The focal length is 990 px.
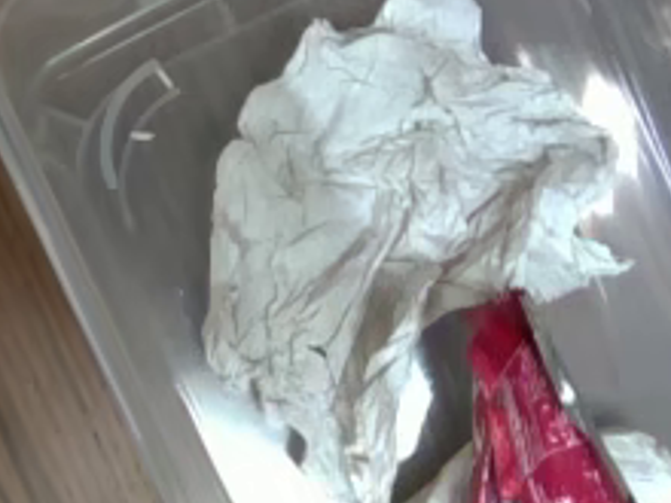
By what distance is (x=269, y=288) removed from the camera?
28.5 centimetres

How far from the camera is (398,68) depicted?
28.9 centimetres

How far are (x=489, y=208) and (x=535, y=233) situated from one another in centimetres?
1.5

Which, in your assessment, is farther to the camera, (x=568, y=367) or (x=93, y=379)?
(x=568, y=367)

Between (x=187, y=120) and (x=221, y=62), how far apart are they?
19 millimetres

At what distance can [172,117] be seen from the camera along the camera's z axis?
292 millimetres

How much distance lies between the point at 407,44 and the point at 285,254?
6.7 centimetres

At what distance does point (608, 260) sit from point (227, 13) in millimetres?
129

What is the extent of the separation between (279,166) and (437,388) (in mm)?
78

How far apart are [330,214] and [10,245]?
0.310 feet

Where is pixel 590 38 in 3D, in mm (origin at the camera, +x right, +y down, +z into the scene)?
(73, -62, 322)

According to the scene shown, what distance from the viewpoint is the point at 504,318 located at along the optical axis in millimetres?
275

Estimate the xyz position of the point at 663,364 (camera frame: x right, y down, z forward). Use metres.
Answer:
(0.099, 0.036, 0.332)

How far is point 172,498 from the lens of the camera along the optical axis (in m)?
0.30

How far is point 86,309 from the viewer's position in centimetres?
20.3

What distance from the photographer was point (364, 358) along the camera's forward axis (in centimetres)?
28.6

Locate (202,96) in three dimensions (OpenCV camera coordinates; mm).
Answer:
(-39, -45, 293)

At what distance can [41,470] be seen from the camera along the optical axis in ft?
0.95

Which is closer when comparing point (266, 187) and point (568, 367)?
point (266, 187)

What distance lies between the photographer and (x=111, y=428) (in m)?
0.29
